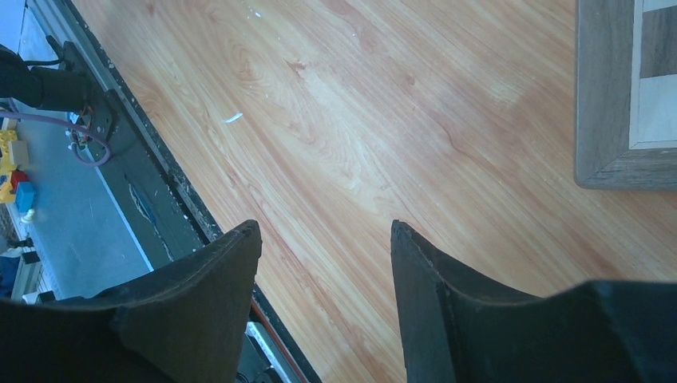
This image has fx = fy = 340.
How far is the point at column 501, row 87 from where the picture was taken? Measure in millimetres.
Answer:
It's about 220 mm away.
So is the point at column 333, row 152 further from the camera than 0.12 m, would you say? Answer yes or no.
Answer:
Yes
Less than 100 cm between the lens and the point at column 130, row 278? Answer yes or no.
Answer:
Yes
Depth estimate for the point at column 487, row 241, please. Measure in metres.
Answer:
It's 0.23 m away.
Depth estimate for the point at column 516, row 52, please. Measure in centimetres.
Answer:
Its depth is about 21 cm.
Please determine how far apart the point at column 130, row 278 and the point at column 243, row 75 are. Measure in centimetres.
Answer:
Around 38 cm.
